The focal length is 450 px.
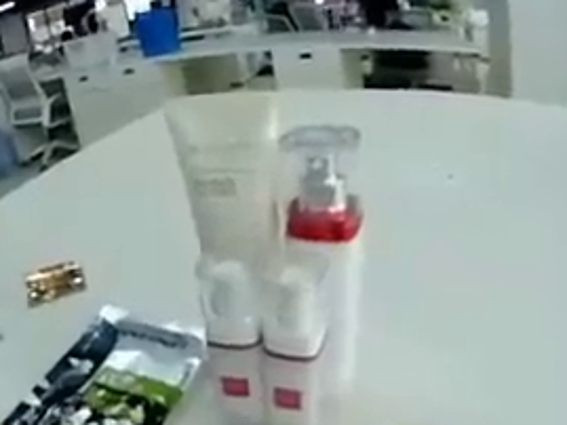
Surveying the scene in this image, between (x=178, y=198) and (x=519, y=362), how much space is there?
0.45m

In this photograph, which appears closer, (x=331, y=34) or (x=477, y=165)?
(x=477, y=165)

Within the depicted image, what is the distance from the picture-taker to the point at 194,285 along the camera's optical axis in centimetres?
39.4

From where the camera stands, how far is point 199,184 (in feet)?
0.76

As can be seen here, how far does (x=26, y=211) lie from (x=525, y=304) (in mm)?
659

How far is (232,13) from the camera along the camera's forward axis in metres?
5.27

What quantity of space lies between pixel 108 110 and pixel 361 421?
115.52 inches

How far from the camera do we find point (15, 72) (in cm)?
295.5

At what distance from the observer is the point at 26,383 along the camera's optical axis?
0.913ft

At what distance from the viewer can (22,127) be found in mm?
3094

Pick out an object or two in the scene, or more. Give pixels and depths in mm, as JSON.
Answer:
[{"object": "white tube", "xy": [226, 188], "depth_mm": 230}, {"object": "red collar", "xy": [323, 224], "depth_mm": 217}, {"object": "black-and-green sachet", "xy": [102, 398], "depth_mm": 264}]

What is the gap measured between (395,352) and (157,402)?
17.2 centimetres

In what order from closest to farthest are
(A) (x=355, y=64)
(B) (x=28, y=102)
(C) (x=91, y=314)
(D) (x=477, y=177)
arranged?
(C) (x=91, y=314), (D) (x=477, y=177), (A) (x=355, y=64), (B) (x=28, y=102)

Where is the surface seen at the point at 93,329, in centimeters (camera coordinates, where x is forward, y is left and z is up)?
(33.5, 15.6, -9.8)

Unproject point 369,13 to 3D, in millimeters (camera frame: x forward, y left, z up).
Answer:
(3802, -901, 1830)

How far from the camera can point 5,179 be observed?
2.98 meters

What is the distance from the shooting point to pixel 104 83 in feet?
8.88

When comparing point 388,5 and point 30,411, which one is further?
point 388,5
